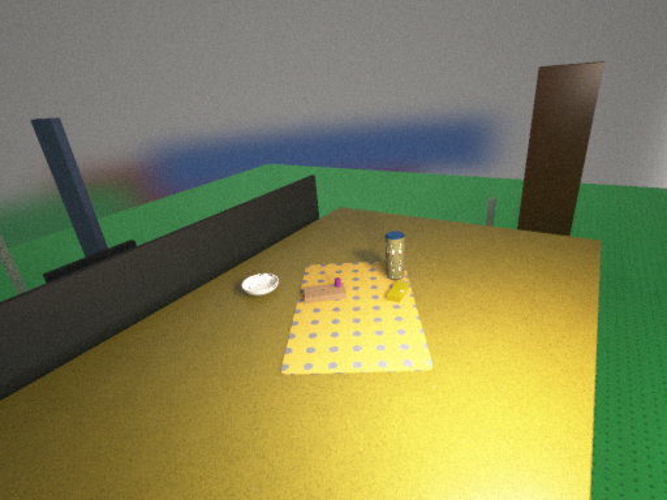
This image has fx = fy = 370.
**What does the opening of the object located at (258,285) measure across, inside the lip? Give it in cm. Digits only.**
10.0

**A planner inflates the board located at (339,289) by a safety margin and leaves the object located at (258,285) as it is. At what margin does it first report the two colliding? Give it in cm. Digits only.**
7.9

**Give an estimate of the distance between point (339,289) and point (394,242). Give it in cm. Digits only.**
19.6

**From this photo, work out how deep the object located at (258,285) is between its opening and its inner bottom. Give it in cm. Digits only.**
2.4

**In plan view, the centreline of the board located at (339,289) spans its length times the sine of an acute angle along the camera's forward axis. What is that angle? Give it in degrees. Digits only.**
6

